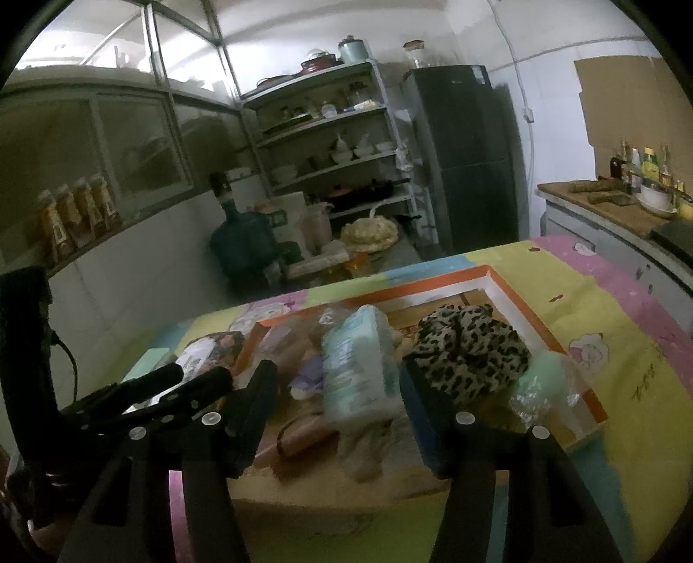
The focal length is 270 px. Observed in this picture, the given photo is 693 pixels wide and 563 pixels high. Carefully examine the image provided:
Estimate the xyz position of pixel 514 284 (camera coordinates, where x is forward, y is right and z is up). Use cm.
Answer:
(28.5, 21.9, 1.4)

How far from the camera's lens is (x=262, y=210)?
1.25 meters

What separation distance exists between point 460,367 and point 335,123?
2.05 metres

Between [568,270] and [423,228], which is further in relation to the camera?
[423,228]

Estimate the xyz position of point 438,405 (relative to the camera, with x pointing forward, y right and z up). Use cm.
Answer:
(7.9, 3.2, -3.6)

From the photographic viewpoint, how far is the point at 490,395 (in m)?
0.14

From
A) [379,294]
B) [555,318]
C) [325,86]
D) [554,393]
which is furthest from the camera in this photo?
[325,86]

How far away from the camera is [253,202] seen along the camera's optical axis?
1.55 metres

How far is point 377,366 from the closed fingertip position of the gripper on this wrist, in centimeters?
3.3

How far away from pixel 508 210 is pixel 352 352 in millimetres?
2079

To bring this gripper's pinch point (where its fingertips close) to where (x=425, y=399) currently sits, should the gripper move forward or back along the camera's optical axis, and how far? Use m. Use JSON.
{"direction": "back", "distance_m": 0.047}

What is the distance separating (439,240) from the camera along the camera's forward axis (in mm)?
2048

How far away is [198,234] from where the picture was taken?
927 millimetres

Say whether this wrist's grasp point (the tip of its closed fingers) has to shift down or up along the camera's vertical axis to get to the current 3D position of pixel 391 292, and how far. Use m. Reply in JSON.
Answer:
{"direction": "up", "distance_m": 0.040}

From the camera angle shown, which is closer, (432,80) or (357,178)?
(432,80)

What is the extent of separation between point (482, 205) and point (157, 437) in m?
2.04

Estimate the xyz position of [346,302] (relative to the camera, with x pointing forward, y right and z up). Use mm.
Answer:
(311, 6, -7)

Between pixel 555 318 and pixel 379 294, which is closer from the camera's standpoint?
pixel 555 318

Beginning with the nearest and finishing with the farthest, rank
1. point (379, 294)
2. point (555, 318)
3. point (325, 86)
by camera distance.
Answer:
point (555, 318) < point (379, 294) < point (325, 86)

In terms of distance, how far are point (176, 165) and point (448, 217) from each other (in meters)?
1.69

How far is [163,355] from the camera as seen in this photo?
0.26 m

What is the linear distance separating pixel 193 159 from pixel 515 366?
4.915 ft

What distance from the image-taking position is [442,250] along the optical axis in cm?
205.3

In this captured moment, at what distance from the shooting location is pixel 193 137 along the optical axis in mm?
1108

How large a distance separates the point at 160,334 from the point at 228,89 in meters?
2.20

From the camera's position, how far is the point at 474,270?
28.5 centimetres

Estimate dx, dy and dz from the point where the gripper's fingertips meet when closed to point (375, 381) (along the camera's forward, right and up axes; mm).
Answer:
(19, 19, -13)
